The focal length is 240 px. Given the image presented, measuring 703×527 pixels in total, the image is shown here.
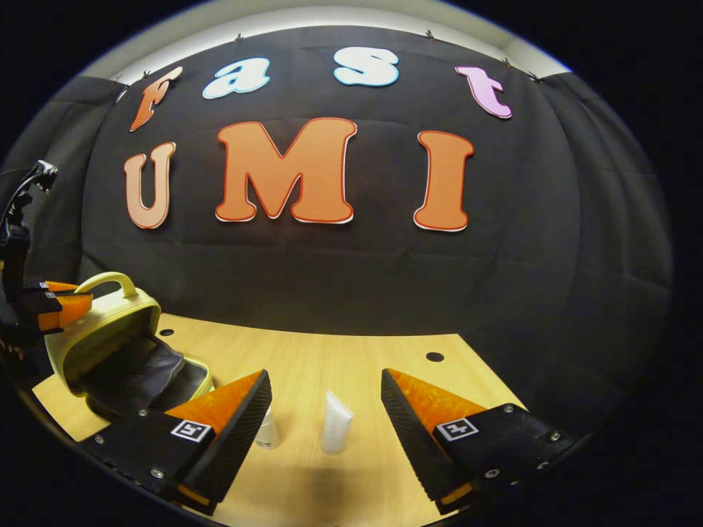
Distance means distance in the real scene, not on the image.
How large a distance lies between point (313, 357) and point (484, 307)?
0.521 m

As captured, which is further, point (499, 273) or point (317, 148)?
point (499, 273)

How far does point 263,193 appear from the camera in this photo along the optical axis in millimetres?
517

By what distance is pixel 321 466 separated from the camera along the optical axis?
0.236 m

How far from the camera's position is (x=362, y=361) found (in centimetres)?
56.2

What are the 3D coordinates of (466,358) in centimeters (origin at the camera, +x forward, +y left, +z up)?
(57.4, -33.4, -28.5)

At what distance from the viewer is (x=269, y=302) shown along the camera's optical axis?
640 mm

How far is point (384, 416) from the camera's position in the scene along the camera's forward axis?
0.364 metres

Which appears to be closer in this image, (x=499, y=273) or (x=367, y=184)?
(x=367, y=184)

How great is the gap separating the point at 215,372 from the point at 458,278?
67.5cm

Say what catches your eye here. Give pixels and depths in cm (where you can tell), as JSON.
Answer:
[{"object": "table", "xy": [321, 350], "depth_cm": 59.8}, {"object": "white tube", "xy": [336, 430], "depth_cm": 23.4}, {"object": "looped handle", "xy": [109, 276]}, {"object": "pump bottle", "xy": [266, 432], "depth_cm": 23.7}, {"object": "small pale-yellow suitcase", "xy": [101, 333]}]

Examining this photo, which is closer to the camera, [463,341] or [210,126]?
[210,126]

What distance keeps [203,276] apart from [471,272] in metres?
0.756

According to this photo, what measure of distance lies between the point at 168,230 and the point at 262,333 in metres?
0.460

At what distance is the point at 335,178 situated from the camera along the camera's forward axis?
50.9 cm

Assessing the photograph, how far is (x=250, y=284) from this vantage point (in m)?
0.614

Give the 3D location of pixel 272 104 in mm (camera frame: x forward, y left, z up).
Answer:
(457, 170, 459)

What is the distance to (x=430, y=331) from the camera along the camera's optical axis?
0.678 metres
